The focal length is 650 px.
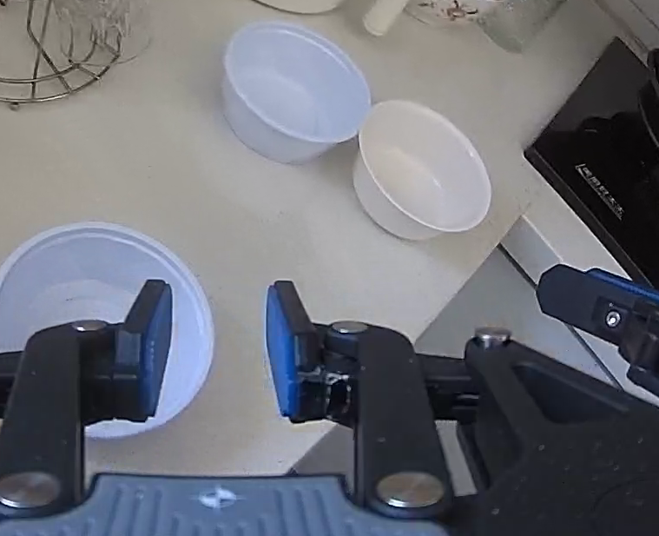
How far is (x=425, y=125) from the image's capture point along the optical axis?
520 millimetres

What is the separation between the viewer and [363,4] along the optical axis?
633mm

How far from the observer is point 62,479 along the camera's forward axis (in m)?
0.06

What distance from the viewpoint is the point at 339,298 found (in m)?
0.45

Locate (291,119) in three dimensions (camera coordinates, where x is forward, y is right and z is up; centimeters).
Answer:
(50.5, -2.9, 11.7)

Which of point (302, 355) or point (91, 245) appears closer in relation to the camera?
point (302, 355)

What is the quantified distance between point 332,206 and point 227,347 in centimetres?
14.7

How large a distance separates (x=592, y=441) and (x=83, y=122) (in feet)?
1.36

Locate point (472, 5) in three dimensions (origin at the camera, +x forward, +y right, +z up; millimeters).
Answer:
(616, 153, 259)

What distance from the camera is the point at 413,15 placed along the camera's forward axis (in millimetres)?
659

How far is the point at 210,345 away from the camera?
342mm

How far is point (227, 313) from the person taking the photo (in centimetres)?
40.4

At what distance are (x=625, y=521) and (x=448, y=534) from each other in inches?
0.75

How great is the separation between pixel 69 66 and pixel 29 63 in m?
0.03

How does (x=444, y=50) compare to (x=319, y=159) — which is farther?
(x=444, y=50)

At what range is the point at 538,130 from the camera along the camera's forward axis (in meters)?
0.67

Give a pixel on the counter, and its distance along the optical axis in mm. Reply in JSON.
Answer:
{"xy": [65, 156], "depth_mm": 398}

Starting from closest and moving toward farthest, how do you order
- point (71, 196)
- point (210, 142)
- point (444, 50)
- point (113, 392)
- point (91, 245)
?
point (113, 392), point (91, 245), point (71, 196), point (210, 142), point (444, 50)
